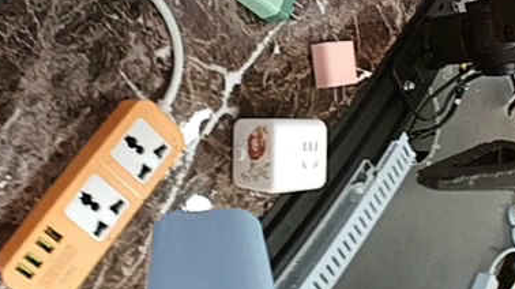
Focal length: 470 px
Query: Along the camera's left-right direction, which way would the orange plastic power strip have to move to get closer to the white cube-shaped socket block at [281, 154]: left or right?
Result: right
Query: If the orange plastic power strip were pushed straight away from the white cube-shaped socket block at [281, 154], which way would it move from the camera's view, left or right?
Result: left
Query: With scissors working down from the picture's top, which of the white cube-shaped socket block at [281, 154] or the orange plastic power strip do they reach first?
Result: the white cube-shaped socket block
